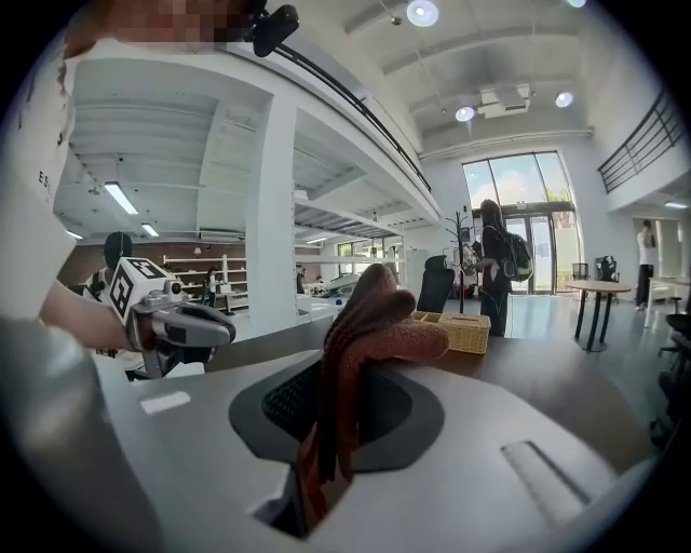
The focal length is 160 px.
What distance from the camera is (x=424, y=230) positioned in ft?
17.579

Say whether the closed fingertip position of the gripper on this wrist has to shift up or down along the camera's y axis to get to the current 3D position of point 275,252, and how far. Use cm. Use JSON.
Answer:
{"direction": "up", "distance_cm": 16.5}

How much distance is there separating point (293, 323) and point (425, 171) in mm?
6549

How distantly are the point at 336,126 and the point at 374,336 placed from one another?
1.930m

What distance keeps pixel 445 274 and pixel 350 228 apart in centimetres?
137.0

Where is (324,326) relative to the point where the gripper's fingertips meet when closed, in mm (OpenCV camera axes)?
(-99, 235, 708)

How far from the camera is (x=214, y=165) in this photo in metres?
1.792

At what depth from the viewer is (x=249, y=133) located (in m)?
1.426

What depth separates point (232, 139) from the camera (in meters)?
1.440

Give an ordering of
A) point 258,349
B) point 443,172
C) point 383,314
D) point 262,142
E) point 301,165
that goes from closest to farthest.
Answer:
point 383,314 < point 258,349 < point 262,142 < point 301,165 < point 443,172

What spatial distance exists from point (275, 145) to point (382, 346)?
4.220 feet

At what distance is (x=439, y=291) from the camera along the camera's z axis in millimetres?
1479

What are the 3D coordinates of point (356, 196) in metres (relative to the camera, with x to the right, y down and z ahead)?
(0.281, -1.756, 3.606)

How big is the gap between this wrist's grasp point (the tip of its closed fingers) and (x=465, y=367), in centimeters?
50.7

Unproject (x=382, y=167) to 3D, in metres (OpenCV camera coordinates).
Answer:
(0.529, -1.440, 2.023)

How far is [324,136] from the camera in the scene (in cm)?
139.6

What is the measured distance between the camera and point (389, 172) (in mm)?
2154

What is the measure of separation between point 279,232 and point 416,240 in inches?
220.24

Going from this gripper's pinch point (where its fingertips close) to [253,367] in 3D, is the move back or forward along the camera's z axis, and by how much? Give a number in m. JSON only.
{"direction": "back", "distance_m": 0.037}

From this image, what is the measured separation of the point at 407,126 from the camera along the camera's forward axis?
375.4cm

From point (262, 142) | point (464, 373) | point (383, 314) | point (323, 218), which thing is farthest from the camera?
point (323, 218)

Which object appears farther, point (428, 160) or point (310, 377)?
point (428, 160)

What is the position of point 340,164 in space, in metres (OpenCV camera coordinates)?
(-0.068, -1.746, 2.397)

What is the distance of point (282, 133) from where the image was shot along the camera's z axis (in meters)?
0.907

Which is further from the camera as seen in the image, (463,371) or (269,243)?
(269,243)

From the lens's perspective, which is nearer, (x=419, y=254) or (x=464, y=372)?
(x=464, y=372)

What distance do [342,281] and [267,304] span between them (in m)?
1.028
